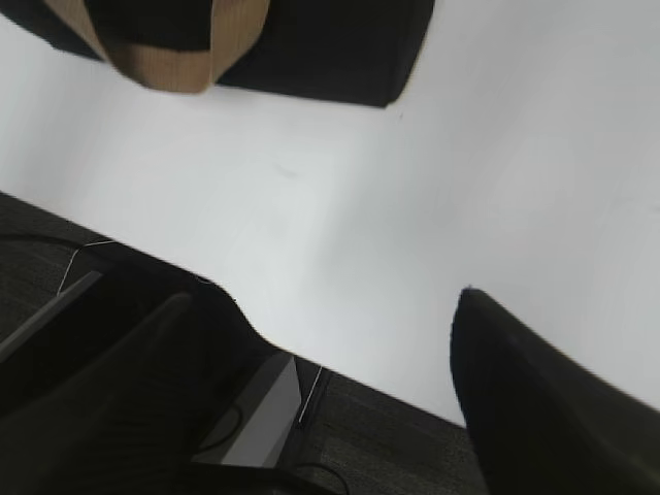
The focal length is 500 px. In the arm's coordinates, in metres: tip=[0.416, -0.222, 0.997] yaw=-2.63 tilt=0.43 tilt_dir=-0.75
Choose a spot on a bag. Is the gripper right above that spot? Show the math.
Bag: pixel (191, 40)
Where the gripper would land: (365, 262)
Error right in the picture ≈ -0.090 m
Error up in the picture ≈ 0.124 m
Picture right, in the arm's axes = (cos(yaw), sin(yaw)) = (cos(-2.63), sin(-2.63)) = (-0.872, -0.490)
Picture up, in the arm's axes = (-sin(yaw), cos(yaw)) = (0.490, -0.872)
Move = error right * picture right + error up * picture up = -0.090 * (-0.872, -0.490) + 0.124 * (0.490, -0.872) = (0.139, -0.064) m
New position = tip + move = (0.416, -0.222) + (0.139, -0.064) = (0.555, -0.286) m
Distance to move = sqrt(0.139^2 + (-0.064)^2) = 0.153 m
Lined up (within 0.02 m)? 0.153 >= 0.02, so no
